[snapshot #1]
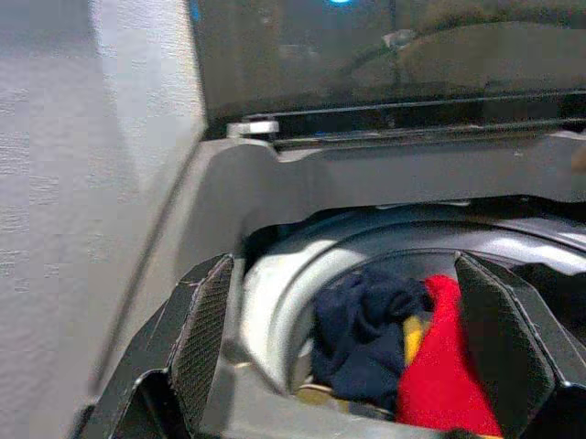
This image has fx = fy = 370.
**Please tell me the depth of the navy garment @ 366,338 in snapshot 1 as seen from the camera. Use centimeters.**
It's about 37.9 centimetres away.

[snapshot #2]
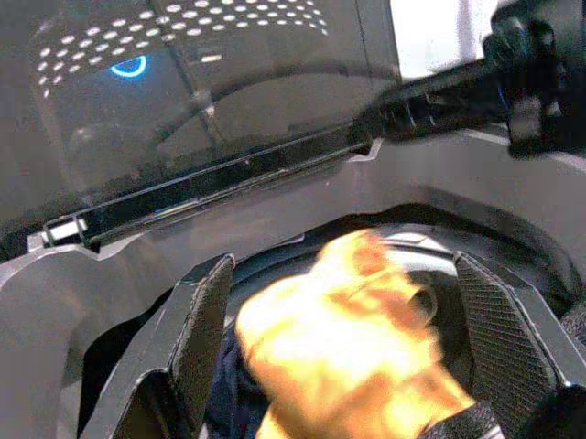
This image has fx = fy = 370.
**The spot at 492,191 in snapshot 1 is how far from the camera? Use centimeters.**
The camera is 38.2 centimetres from the spot at 492,191 in snapshot 1.

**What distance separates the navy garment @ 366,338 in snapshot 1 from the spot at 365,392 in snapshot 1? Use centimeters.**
I get 5.8 centimetres.

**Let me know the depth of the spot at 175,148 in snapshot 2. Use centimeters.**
That's 37.0 centimetres.

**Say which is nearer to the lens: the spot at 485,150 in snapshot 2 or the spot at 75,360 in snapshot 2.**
The spot at 75,360 in snapshot 2 is closer.

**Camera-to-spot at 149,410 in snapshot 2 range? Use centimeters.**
Depth: 6.7 centimetres.

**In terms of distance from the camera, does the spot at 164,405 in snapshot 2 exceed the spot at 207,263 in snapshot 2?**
No

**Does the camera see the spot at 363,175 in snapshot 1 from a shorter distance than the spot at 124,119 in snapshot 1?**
Yes

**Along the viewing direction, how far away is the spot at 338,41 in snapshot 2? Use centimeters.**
Close to 39.8 centimetres.

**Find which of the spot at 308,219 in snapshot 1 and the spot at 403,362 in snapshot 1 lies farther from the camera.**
My answer is the spot at 308,219 in snapshot 1.

